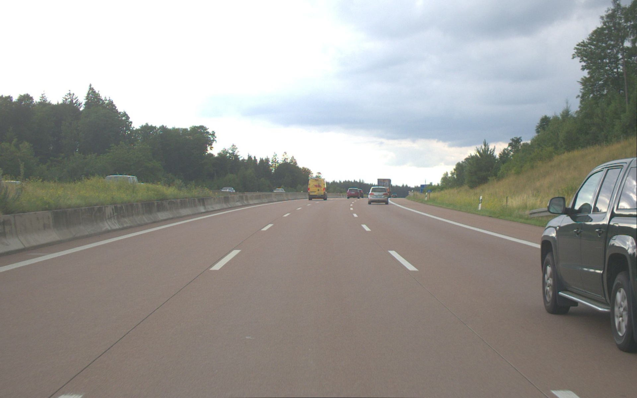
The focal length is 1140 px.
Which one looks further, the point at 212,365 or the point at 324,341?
the point at 324,341

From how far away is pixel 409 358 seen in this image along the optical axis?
395 inches

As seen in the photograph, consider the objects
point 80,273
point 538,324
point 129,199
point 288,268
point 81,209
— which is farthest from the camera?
point 129,199

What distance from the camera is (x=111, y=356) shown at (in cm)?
993

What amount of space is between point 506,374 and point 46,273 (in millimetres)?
11097

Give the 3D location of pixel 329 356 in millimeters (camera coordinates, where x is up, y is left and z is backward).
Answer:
(-1444, -118, -10250)

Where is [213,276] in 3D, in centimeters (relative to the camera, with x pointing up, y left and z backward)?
(-131, 167, -1846)

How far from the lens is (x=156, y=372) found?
9089 millimetres

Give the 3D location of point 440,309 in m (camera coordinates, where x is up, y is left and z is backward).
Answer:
(-1.39, -1.51, -13.79)

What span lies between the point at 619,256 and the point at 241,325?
4.02 m

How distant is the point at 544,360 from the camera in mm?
9968

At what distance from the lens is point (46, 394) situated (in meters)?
8.14

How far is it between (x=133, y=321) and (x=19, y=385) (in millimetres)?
3860

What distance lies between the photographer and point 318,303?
1449cm

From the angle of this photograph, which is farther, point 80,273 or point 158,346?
point 80,273

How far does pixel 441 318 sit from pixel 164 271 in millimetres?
7338

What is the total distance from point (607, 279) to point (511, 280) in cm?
735

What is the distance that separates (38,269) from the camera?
19292 millimetres

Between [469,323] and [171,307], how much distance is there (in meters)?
3.71

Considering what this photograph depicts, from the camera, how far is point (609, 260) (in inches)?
431

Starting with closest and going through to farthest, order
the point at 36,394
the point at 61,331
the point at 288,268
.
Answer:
the point at 36,394 → the point at 61,331 → the point at 288,268

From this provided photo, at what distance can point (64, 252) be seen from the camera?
24.1 m

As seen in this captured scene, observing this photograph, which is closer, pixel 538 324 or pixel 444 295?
pixel 538 324
